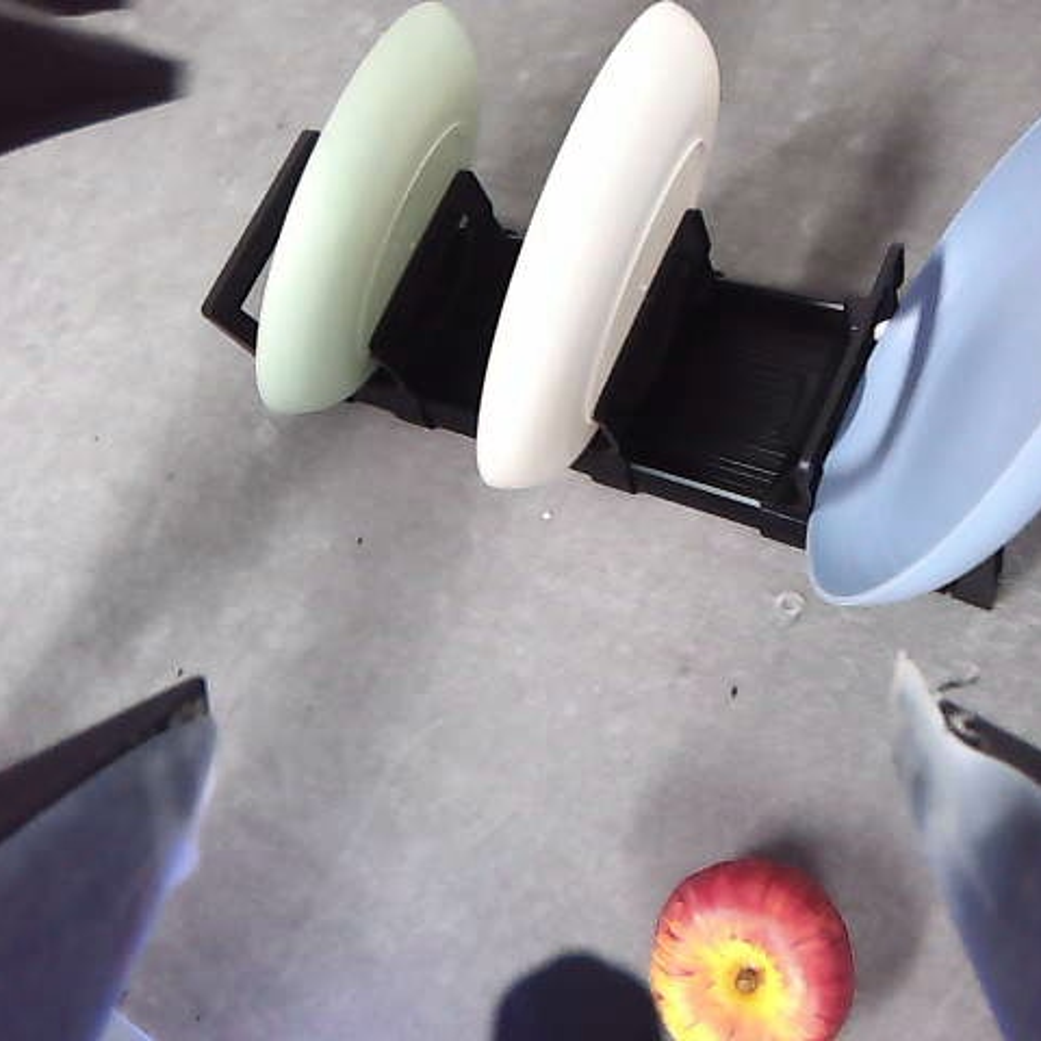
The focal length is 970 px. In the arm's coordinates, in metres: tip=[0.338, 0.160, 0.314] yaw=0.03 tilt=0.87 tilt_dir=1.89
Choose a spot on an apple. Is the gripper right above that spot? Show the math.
Apple: at (751, 955)
Going straight down, the gripper lands at: (776, 882)
Error right in the image ≈ -0.011 m
Error up in the image ≈ -0.023 m
Image right, in the arm's axes = (cos(yaw), sin(yaw)) = (cos(0.03), sin(0.03)) = (1.000, 0.030)
Image up, in the arm's axes = (-sin(yaw), cos(yaw)) = (-0.030, 1.000)
Move = error right × image right + error up × image up = -0.011 × (1.000, 0.030) + (-0.023) × (-0.030, 1.000) = (-0.010, -0.023) m
Target = tip + move = (0.338, 0.160) + (-0.010, -0.023) = (0.328, 0.137) m
Length of the move = √((-0.010)² + (-0.023)²) = 0.025 m
Lined up (within 0.02 m)? 0.025 ≥ 0.02, so no
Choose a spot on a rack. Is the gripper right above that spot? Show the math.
Rack: at (734, 391)
Going straight down, the gripper lands at: (776, 882)
Error right in the image ≈ -0.005 m
Error up in the image ≈ 0.222 m
Image right, in the arm's axes = (cos(yaw), sin(yaw)) = (cos(0.03), sin(0.03)) = (1.000, 0.030)
Image up, in the arm's axes = (-sin(yaw), cos(yaw)) = (-0.030, 1.000)
Move = error right × image right + error up × image up = -0.005 × (1.000, 0.030) + 0.222 × (-0.030, 1.000) = (-0.012, 0.222) m
Target = tip + move = (0.338, 0.160) + (-0.012, 0.222) = (0.326, 0.382) m
Length of the move = √((-0.012)² + 0.222²) = 0.222 m
Lined up (within 0.02 m)? 0.222 ≥ 0.02, so no
